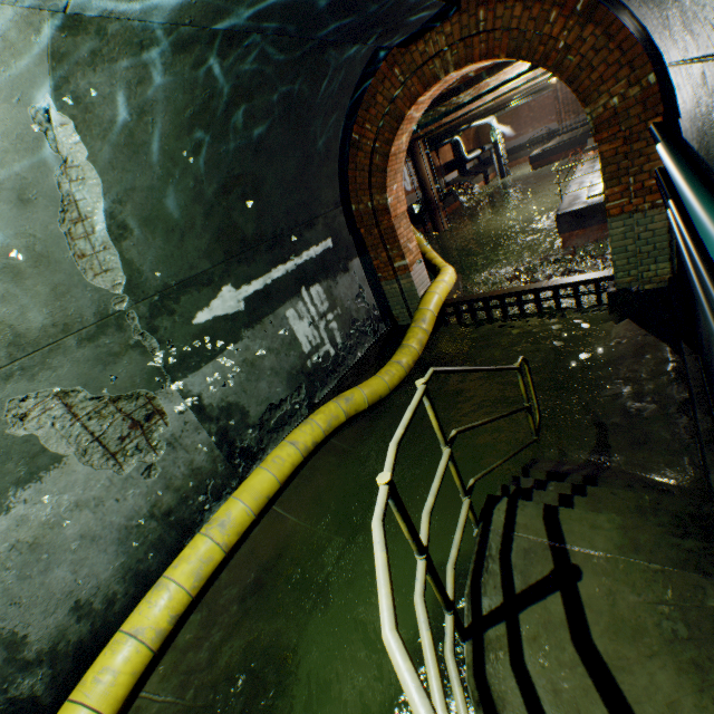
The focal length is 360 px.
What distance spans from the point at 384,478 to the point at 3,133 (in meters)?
3.22

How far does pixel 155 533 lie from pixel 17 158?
11.4 feet

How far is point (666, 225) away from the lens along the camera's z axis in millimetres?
4602

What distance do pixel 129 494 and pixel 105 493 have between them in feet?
0.76

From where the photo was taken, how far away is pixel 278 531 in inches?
169

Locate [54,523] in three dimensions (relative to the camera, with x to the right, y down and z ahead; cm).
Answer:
(-260, 143, 306)

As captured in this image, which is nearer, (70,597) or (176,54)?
(176,54)

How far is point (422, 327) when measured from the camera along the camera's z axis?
6.55 metres

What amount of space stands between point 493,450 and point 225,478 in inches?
132

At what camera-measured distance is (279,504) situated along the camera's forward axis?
15.0ft

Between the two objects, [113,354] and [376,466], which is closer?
[113,354]

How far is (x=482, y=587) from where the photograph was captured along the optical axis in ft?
7.16

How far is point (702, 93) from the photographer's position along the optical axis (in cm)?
165

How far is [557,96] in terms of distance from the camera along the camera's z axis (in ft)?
100.0

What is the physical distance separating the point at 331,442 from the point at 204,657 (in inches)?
108

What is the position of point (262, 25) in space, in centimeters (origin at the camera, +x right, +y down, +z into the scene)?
(-76, -267, 287)

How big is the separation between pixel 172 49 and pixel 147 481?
3.88 meters

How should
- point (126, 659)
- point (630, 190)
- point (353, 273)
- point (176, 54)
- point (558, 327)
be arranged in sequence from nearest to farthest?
point (176, 54) → point (126, 659) → point (630, 190) → point (558, 327) → point (353, 273)

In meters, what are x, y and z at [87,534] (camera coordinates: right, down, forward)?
(-2.46, 1.62, 3.26)

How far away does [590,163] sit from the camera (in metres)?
17.3

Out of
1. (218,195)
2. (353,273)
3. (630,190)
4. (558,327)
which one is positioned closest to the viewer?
(218,195)

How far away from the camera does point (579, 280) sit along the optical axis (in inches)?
228

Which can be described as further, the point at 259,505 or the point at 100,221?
the point at 259,505
